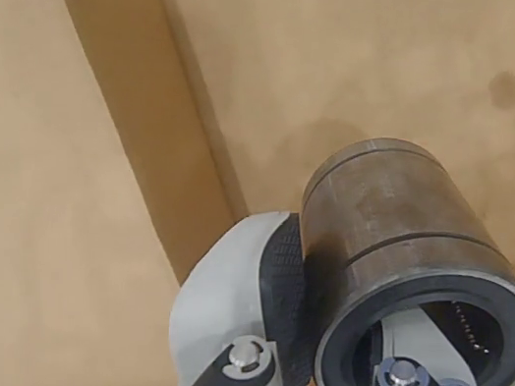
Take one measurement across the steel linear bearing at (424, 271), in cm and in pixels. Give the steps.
Physical size ≈ 5.1 cm
Endpoints: (305, 292), (506, 258)
Apparent size = √((506 − 305)² + (292 − 258)²) = 204 px
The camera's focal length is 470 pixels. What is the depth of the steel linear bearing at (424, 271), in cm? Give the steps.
Distance from the camera = focal length × physical size ÷ apparent size = 470 × 5.1 ÷ 204 = 11.8 cm
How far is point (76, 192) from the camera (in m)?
0.158
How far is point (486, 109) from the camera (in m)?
0.210
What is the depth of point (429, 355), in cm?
10.2
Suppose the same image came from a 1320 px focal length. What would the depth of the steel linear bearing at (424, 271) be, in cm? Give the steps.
Distance from the camera = focal length × physical size ÷ apparent size = 1320 × 5.1 ÷ 204 = 33.0 cm
